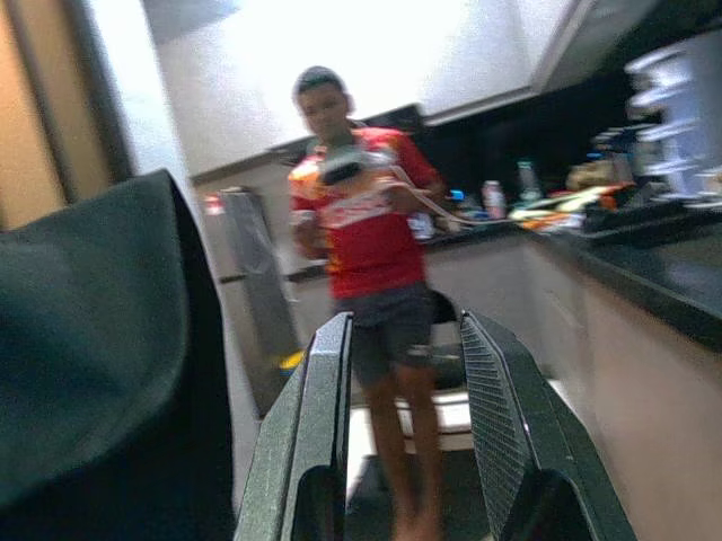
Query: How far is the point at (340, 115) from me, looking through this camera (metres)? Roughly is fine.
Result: 1.36
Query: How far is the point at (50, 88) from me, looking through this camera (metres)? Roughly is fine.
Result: 0.94
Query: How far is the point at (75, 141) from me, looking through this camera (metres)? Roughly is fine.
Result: 0.96
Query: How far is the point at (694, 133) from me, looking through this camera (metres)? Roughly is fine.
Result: 1.12
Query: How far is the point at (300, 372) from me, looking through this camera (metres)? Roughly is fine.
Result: 0.08
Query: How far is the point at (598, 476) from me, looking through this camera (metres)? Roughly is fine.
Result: 0.07
